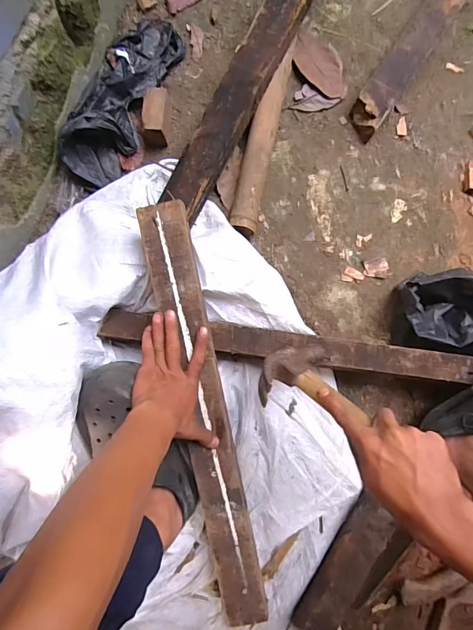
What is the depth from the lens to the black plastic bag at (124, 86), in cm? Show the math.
Opposite edges: (166, 20), (77, 177)
Actual span parallel to the image plane: about 29.7 cm
Span in the image = sqrt((166 - 77)^2 + (177 - 20)^2) = 180 px
Focal length: about 380 px
Depth = focal length * actual span / span in the image = 380 * 29.7 / 180 = 62.7 cm
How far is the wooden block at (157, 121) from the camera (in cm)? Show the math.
Opposite edges: (156, 87), (154, 148)
Actual span parallel to the image plane: about 10.2 cm
Span in the image = sqrt((156 - 154)^2 + (148 - 87)^2) = 61 px
Depth = focal length * actual span / span in the image = 380 * 10.2 / 61 = 63.5 cm
